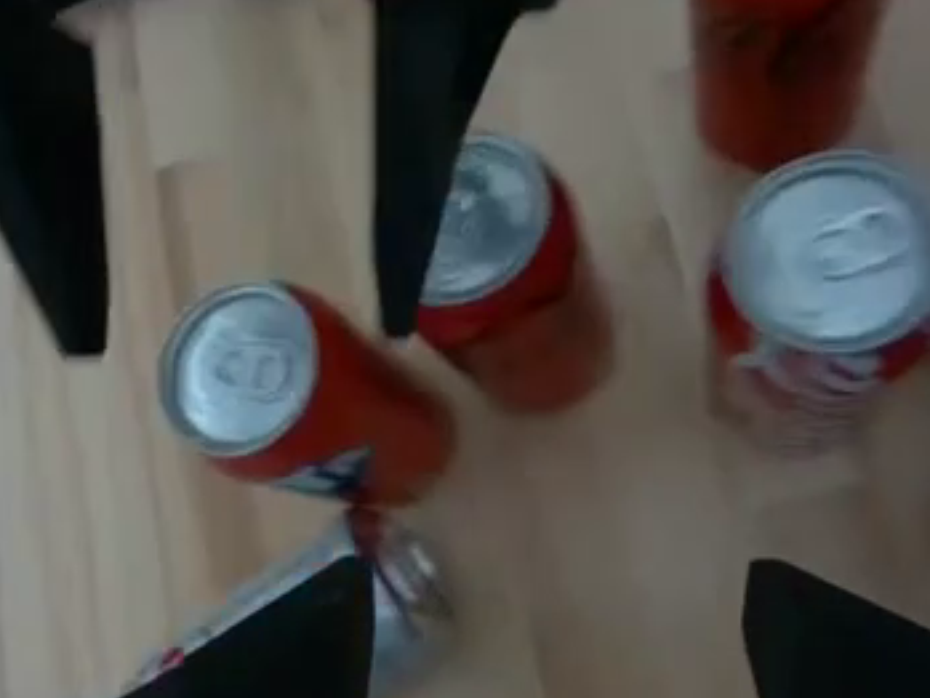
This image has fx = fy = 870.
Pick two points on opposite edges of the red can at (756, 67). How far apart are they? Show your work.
Actual size ≈ 5.5 cm
Opposite edges: (696, 67), (864, 67)
Apparent size = 864 - 696 = 168 px
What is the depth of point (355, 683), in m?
0.097
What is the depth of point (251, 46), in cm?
42.9
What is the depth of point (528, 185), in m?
0.237
